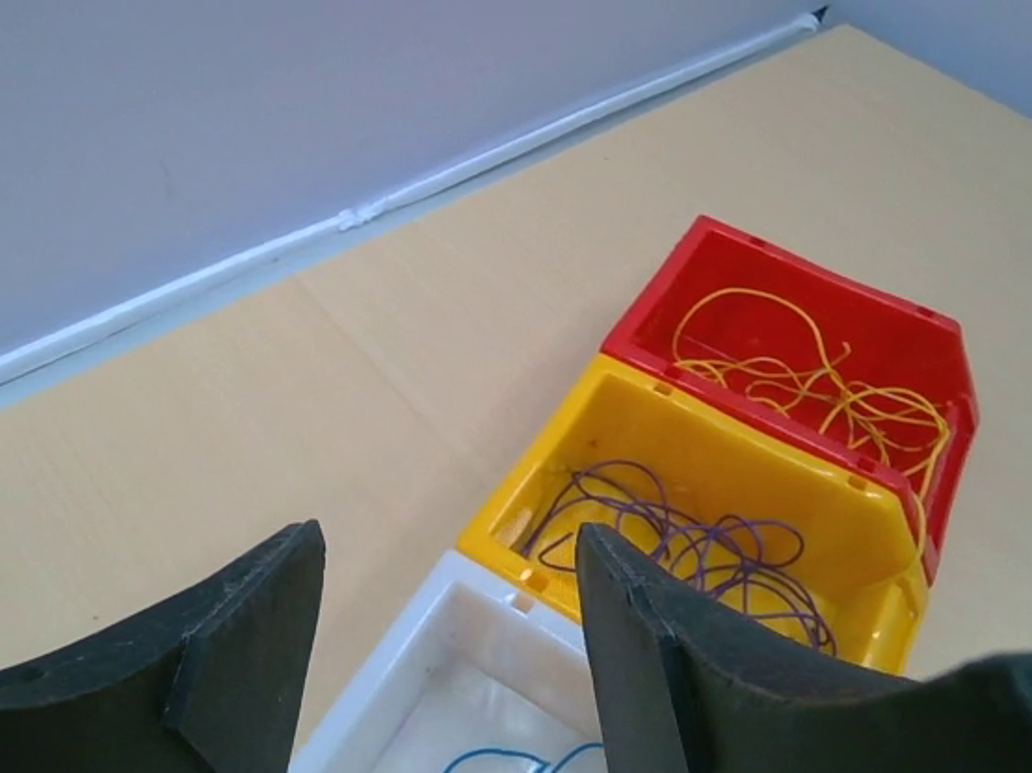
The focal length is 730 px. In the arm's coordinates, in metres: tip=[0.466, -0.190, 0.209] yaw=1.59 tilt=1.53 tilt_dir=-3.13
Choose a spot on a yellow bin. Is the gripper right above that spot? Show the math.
Yellow bin: at (718, 465)
Where the gripper would land: (450, 765)
Offset right in the image: about 0.119 m
Offset up in the image: about 0.114 m
Image right, in the arm's axes = (cos(yaw), sin(yaw)) = (cos(1.59), sin(1.59)) = (-0.019, 1.000)
Image up, in the arm's axes = (-sin(yaw), cos(yaw)) = (-1.000, -0.019)
Move = offset right * image right + offset up * image up = 0.119 * (-0.019, 1.000) + 0.114 * (-1.000, -0.019) = (-0.116, 0.117) m
Target = tip + move = (0.466, -0.190) + (-0.116, 0.117) = (0.350, -0.073) m
Length of the move = sqrt((-0.116)^2 + 0.117^2) = 0.165 m
Lined up (within 0.02 m)? 0.165 >= 0.02, so no
